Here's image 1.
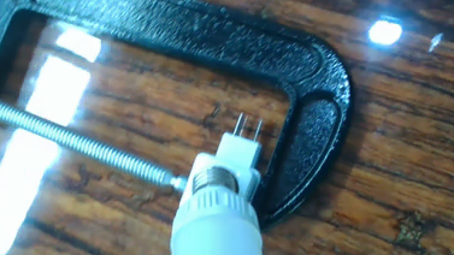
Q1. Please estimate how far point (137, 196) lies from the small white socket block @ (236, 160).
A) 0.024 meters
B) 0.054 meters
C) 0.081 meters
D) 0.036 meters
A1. C

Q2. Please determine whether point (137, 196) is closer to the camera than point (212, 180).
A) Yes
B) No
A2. B

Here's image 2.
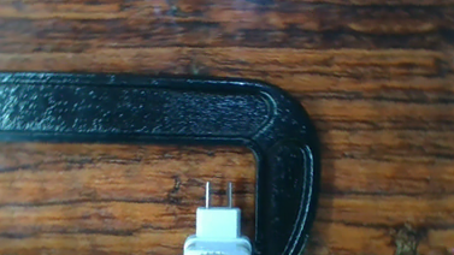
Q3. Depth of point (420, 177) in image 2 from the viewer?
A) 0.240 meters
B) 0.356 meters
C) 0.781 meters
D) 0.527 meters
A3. B

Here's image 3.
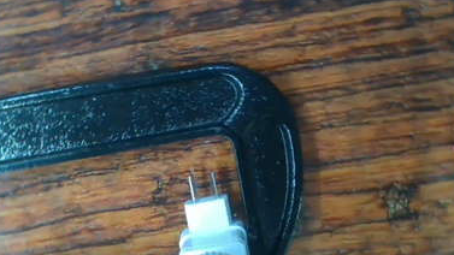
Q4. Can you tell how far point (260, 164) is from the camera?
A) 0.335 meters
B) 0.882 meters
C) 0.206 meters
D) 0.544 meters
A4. A

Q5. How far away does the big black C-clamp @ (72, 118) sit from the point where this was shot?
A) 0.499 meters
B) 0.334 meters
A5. B

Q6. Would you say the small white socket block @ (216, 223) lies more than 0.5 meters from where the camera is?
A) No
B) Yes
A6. A

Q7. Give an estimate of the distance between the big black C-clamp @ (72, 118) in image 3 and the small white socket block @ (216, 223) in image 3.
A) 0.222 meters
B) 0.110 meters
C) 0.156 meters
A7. B

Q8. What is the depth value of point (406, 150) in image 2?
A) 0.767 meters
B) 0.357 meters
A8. B

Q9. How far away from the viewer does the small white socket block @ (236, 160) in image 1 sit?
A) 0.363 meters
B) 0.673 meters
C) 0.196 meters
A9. A

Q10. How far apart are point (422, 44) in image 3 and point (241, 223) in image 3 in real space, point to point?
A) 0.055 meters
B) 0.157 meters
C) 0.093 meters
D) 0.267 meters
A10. B

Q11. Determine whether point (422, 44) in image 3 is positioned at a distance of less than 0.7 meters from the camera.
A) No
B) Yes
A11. B

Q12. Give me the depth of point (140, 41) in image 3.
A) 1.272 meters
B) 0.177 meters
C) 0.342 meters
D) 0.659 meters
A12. C

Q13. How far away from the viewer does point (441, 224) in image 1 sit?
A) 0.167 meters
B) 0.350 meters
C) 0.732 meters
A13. B

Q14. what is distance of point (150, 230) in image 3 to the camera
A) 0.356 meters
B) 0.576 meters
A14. A

